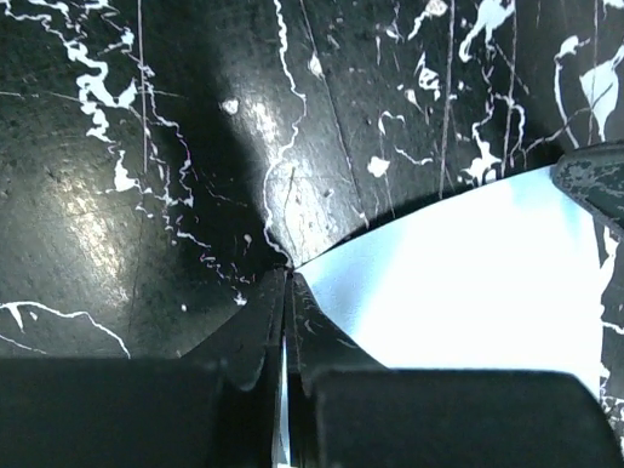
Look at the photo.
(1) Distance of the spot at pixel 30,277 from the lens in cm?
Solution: about 13 cm
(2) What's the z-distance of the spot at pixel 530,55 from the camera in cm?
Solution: about 15 cm
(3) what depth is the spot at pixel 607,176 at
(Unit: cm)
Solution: about 14 cm
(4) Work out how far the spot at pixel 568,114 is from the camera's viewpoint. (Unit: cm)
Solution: about 16 cm
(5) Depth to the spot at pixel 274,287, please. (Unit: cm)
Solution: about 13 cm
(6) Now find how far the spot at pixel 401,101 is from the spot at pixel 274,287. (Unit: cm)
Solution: about 7 cm
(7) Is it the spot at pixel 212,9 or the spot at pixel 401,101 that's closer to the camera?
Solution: the spot at pixel 212,9
